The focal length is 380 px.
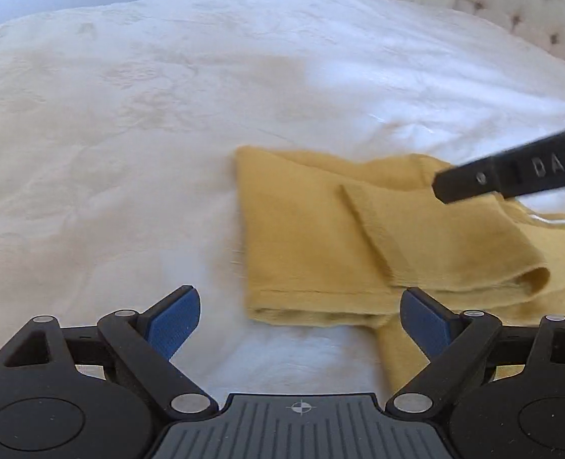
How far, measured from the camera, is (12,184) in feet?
0.66

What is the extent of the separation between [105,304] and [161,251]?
0.04 metres

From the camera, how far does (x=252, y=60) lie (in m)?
0.38

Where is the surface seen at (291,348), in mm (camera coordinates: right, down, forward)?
(4, 53, 163)

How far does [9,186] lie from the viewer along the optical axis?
19.8 centimetres

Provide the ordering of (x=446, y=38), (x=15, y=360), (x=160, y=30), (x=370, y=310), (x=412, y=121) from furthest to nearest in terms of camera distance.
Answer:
(x=446, y=38)
(x=160, y=30)
(x=412, y=121)
(x=370, y=310)
(x=15, y=360)

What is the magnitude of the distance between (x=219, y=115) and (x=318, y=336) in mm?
207

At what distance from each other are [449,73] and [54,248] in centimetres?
56.8

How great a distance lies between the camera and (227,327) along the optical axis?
0.547 feet

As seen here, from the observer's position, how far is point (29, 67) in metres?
0.29

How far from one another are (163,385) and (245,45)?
0.44 meters

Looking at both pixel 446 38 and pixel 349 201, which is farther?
pixel 446 38

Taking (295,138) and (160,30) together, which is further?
(160,30)

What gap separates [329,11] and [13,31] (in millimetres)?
541

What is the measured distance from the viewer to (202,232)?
20.7 centimetres

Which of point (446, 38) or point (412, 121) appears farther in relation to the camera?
point (446, 38)

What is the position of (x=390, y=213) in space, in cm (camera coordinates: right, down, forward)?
(6.5, -0.9, 22.1)

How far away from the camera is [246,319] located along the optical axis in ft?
0.56

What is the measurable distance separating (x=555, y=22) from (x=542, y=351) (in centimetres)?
149.1

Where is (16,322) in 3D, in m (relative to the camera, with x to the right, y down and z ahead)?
(-0.126, 0.045, 0.141)

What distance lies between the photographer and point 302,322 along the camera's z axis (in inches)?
6.68

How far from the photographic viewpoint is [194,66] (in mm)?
353

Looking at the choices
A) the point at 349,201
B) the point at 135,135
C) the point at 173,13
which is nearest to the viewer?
the point at 349,201
